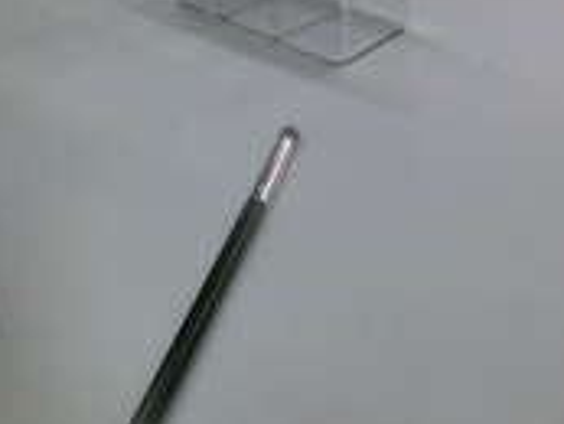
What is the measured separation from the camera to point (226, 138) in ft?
0.97

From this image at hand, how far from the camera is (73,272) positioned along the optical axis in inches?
9.42

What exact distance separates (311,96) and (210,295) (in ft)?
0.42

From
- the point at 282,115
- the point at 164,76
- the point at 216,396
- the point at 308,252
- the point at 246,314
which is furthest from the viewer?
the point at 164,76

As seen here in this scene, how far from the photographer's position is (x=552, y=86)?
1.047 feet

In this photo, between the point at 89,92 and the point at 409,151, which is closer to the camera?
the point at 409,151

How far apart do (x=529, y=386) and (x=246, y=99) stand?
177 millimetres

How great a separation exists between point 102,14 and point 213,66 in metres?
0.10

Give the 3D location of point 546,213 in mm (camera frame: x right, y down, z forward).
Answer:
(94, 0, 255)

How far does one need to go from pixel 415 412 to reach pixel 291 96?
0.17 m

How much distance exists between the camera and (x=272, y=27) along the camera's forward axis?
35.4 centimetres

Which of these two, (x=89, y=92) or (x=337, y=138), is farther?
(x=89, y=92)

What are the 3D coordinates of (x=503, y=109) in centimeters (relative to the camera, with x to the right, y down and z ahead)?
(9.6, -4.5, 30.7)

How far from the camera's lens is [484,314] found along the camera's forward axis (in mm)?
220

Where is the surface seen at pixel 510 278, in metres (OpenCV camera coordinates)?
(0.073, 0.021, 0.232)

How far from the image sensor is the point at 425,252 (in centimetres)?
24.2

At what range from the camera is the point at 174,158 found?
0.29m

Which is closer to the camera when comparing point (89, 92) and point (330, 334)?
point (330, 334)

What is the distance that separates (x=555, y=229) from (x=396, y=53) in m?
0.14

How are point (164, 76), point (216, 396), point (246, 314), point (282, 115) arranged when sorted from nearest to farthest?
1. point (216, 396)
2. point (246, 314)
3. point (282, 115)
4. point (164, 76)

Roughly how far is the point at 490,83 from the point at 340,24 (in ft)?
0.24

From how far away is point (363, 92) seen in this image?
0.32 meters

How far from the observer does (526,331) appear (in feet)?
0.70
